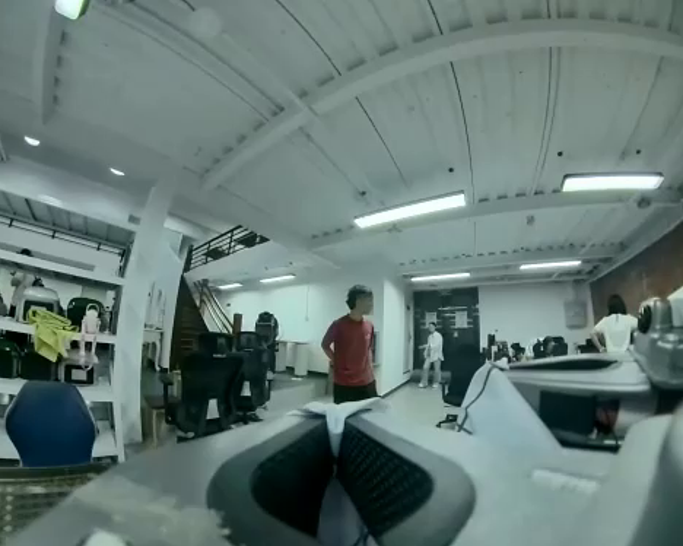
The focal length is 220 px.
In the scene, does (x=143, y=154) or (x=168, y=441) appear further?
(x=143, y=154)

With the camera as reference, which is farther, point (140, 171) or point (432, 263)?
point (432, 263)

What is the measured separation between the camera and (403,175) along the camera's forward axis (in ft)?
7.20

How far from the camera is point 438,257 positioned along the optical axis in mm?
4160

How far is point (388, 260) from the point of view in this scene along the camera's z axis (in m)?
4.46

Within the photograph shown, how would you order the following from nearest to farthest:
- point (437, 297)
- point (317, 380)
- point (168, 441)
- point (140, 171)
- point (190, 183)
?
1. point (168, 441)
2. point (140, 171)
3. point (190, 183)
4. point (317, 380)
5. point (437, 297)

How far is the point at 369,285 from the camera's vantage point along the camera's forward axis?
422.6 cm

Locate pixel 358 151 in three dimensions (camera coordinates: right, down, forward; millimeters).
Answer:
(161, -1127, 1934)

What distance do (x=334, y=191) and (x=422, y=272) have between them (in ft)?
9.23

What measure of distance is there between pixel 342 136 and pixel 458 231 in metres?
2.29

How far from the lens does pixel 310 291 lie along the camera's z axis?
486.5cm

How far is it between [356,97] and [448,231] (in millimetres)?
2421

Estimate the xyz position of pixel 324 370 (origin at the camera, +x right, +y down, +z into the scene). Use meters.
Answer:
(-0.330, 1.970, 4.181)

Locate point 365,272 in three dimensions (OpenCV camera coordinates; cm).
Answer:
(47.6, -1.7, 433.7)

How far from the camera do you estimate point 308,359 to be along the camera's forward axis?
4.42 m

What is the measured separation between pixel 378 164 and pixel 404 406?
3479mm

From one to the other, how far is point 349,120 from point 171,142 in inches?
65.72

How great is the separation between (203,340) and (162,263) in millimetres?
3249

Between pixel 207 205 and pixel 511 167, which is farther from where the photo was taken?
pixel 207 205

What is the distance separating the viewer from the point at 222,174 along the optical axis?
1.95 m

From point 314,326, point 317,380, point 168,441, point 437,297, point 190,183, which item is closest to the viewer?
point 168,441

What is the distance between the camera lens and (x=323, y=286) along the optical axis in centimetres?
473.0

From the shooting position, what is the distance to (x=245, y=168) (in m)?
2.13
